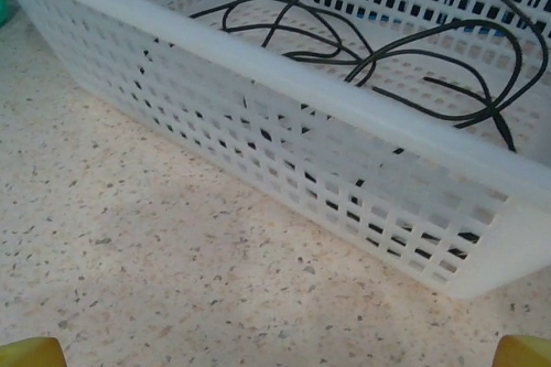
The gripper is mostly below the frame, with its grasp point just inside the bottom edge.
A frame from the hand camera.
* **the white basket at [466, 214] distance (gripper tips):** 7.5cm
